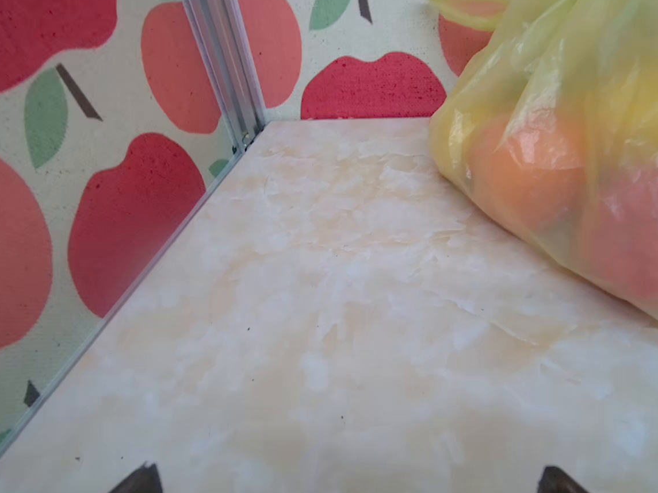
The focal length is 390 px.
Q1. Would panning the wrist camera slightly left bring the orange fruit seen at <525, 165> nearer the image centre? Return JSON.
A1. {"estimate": "no"}

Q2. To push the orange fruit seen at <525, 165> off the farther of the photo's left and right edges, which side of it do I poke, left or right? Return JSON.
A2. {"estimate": "right"}

